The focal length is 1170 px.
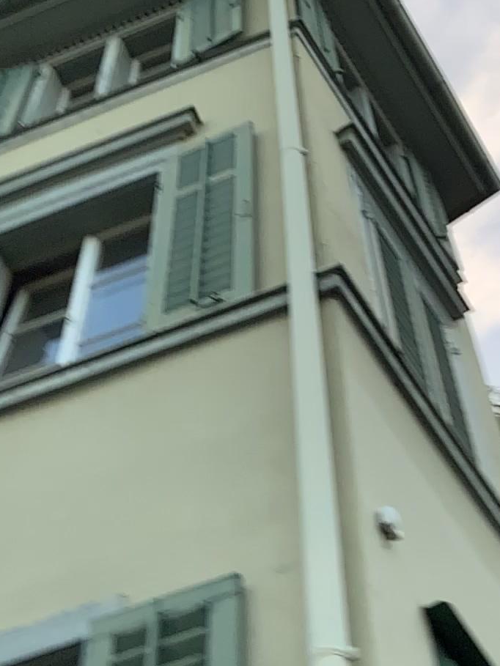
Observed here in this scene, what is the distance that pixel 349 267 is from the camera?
4.64 meters

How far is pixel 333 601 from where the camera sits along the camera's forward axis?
301 centimetres

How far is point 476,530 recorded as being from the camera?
15.1ft

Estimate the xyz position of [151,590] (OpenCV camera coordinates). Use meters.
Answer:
(-0.29, 0.76, 3.47)

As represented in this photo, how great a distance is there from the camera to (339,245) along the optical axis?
474 cm

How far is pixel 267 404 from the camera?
157 inches

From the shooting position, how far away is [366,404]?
3974 millimetres

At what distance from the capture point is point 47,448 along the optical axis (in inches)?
170

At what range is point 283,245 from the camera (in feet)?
14.9

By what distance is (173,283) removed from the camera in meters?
4.92
